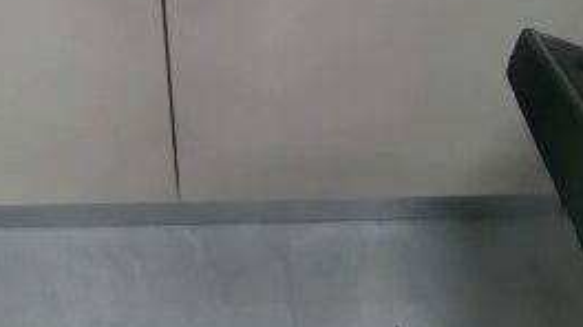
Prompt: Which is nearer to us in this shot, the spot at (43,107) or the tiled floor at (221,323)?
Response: the spot at (43,107)

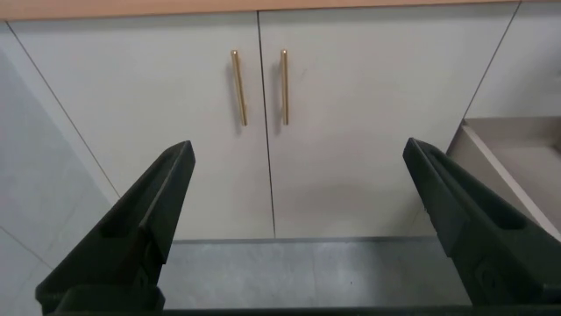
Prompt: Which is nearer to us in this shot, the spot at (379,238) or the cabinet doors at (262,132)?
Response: the cabinet doors at (262,132)

